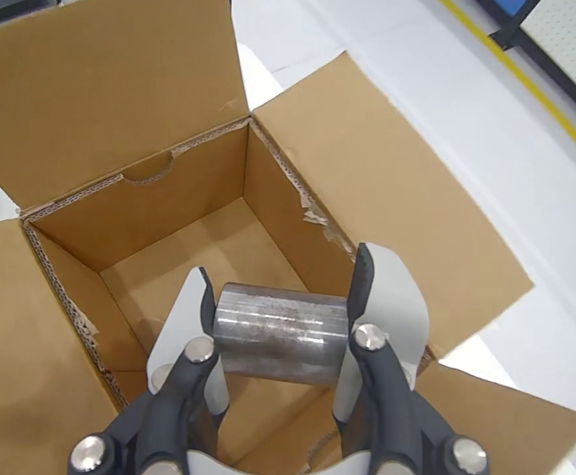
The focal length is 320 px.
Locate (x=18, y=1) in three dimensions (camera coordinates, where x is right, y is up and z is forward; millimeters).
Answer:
(-1003, 880, 1132)

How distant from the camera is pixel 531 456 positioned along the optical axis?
15.4 centimetres

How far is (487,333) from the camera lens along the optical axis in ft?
3.723

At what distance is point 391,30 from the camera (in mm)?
1692

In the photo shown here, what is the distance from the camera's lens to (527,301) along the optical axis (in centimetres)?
121.8

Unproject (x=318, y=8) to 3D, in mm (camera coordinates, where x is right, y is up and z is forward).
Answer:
(150, 1174, 1639)

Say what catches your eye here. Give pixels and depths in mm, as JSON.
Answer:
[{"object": "box", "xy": [178, 248], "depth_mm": 414}, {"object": "short grey metal cylinder", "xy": [277, 342], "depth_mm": 107}]

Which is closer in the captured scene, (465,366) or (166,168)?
(166,168)

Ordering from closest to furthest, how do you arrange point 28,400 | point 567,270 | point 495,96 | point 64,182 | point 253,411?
point 28,400, point 64,182, point 253,411, point 567,270, point 495,96

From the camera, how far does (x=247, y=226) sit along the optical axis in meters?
0.440

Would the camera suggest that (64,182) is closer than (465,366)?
Yes

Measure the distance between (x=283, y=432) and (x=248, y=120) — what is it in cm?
33.6

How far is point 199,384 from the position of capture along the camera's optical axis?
0.252ft

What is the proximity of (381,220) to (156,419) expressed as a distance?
10.30 inches

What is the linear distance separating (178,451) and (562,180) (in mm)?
2036

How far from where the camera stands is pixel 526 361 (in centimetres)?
111.9

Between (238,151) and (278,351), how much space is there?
0.940 feet

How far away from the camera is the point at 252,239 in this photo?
1.427 feet
